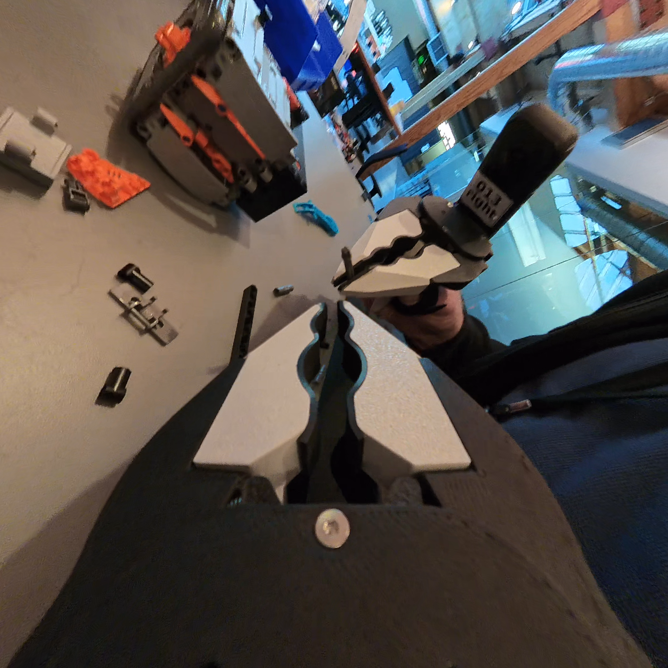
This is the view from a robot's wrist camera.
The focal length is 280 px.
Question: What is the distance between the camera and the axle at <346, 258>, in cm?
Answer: 16.7 centimeters.

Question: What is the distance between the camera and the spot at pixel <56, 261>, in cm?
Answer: 13.3 centimeters.

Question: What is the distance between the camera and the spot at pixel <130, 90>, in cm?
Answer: 20.7 centimeters.

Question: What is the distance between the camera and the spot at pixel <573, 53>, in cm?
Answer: 282.2 centimeters.

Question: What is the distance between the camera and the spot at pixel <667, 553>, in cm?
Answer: 14.8 centimeters.

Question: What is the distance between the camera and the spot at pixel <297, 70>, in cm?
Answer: 37.8 centimeters.

